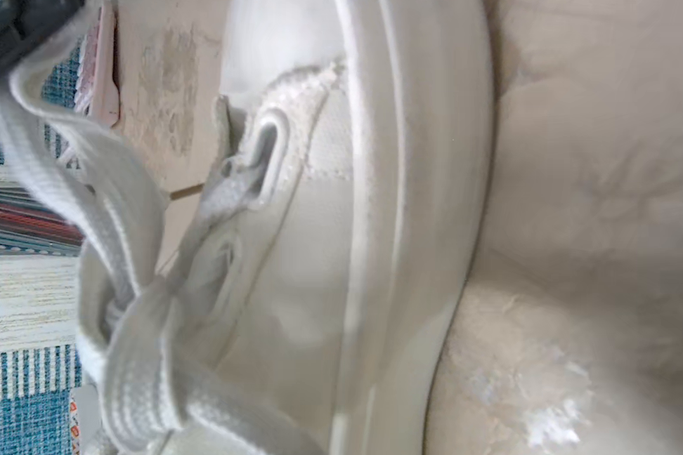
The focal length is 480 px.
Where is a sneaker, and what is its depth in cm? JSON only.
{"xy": [310, 237], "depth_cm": 11.3}
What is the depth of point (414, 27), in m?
0.109
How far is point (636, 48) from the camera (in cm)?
10.0
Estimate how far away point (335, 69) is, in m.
0.107
